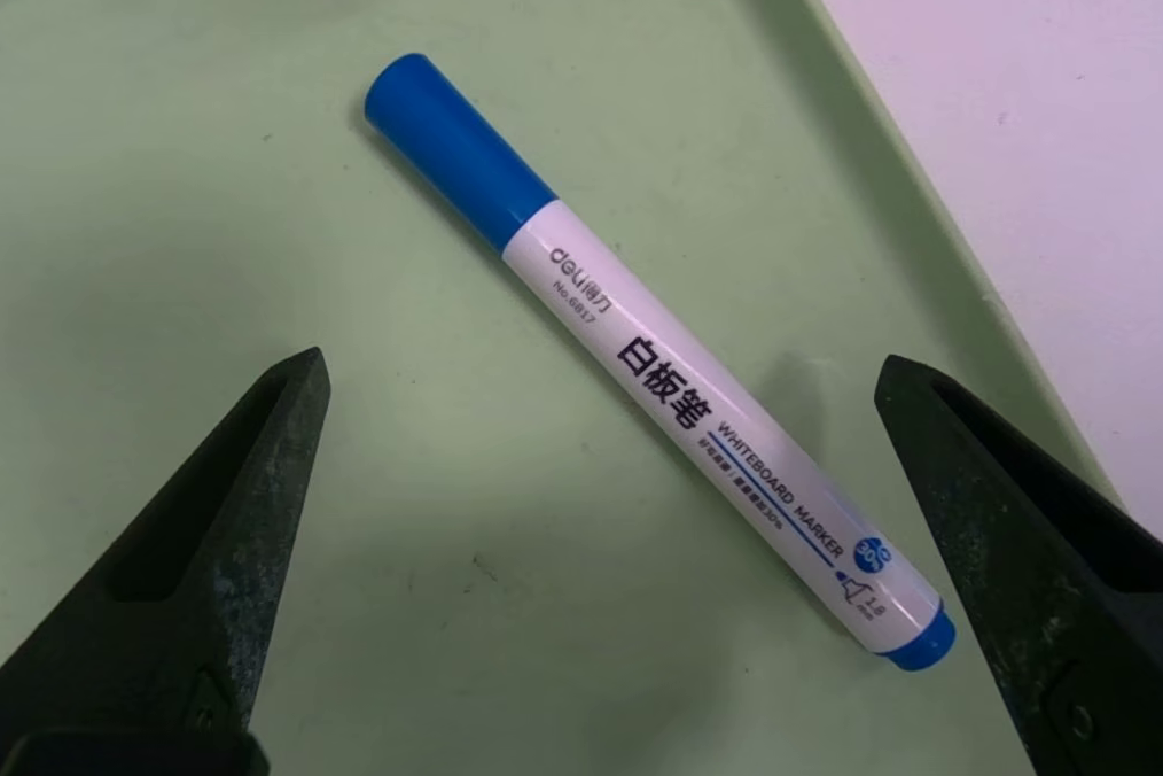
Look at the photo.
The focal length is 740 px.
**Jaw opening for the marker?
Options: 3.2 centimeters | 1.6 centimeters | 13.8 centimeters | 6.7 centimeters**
1.6 centimeters

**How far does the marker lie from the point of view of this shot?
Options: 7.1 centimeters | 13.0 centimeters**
13.0 centimeters

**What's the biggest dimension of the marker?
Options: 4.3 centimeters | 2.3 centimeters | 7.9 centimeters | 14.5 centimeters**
14.5 centimeters

